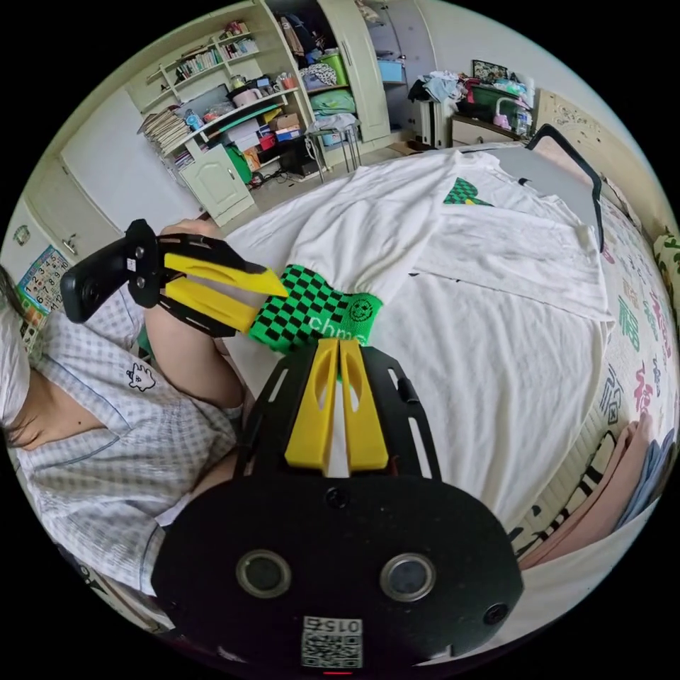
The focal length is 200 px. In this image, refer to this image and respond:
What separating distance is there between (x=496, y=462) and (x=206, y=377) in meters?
0.633

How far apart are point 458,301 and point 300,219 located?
0.347 metres

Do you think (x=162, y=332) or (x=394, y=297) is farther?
(x=162, y=332)

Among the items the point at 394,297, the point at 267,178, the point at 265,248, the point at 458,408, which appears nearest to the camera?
the point at 458,408

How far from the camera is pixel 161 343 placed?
382 mm

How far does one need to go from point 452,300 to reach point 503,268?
101mm

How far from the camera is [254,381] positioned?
0.259 m

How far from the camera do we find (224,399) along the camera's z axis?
1.863 feet

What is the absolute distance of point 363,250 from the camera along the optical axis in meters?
0.271

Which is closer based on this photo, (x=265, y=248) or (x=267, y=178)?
(x=265, y=248)

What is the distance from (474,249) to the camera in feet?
0.780

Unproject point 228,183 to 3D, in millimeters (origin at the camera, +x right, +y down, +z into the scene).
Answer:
(-1156, -1666, 1475)

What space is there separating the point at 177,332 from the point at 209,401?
253mm

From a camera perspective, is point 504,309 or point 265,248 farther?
point 265,248

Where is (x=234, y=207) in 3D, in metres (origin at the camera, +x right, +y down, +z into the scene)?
(-1.168, -1.519, 1.733)

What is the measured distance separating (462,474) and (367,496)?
0.181m

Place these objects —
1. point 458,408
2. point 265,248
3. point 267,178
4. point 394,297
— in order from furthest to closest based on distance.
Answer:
point 267,178, point 265,248, point 394,297, point 458,408

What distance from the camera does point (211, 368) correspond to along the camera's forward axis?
48.9 cm

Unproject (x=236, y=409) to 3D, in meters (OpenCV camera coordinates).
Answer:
(-0.359, 0.225, 0.622)

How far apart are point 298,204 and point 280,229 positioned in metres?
0.102

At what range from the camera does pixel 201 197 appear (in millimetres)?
1419

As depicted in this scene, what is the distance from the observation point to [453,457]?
6.40 inches

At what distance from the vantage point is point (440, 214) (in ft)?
0.936
